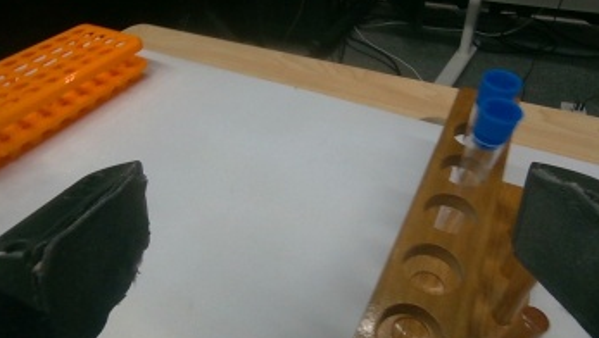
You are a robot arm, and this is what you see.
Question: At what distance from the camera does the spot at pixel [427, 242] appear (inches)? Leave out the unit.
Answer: 6.2

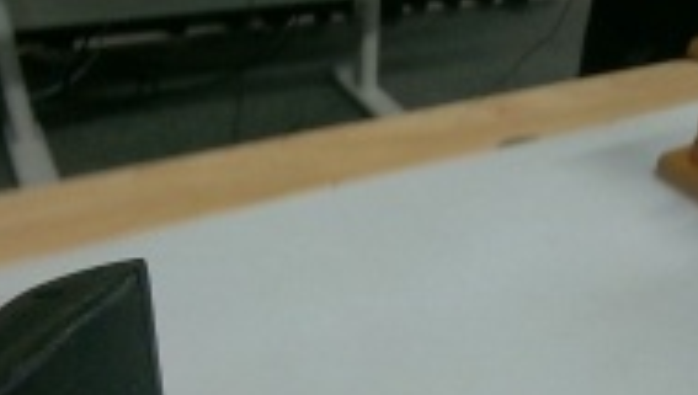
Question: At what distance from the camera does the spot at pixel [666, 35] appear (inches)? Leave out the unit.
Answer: 56.8

